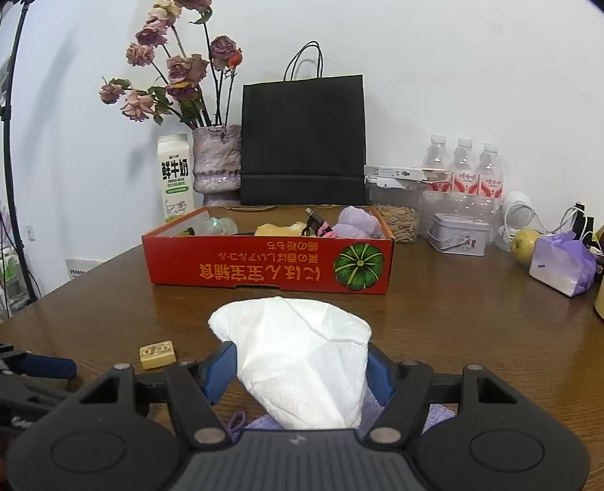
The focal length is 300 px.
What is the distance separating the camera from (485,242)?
1.605ft

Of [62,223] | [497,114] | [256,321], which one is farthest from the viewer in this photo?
[62,223]

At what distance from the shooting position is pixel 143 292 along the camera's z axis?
36.3 centimetres

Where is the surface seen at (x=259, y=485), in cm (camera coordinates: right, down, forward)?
(-0.7, 4.0, 3.8)

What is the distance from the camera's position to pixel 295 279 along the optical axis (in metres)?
0.355

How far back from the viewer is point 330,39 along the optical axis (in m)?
0.570

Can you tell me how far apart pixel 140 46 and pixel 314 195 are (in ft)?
1.734

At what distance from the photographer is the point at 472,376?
0.242 feet

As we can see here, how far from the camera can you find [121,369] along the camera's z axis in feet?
0.247

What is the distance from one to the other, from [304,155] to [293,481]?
0.563 meters

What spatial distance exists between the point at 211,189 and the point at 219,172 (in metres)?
0.040

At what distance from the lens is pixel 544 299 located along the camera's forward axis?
320mm

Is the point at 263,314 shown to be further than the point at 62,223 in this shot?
No

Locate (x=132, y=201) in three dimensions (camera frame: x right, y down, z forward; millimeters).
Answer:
(-536, -152, 833)

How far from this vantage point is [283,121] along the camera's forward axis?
21.78 inches

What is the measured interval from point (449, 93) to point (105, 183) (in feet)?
3.404

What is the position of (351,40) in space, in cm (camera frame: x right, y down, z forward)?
(11.3, -47.4, 56.0)

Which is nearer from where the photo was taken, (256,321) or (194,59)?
(256,321)

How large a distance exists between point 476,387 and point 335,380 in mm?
63

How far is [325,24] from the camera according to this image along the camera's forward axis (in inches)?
22.07

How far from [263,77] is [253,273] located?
1.711 feet

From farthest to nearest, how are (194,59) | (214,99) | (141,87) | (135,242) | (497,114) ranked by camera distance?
(135,242) > (141,87) > (214,99) > (497,114) > (194,59)

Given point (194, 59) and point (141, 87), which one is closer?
point (194, 59)
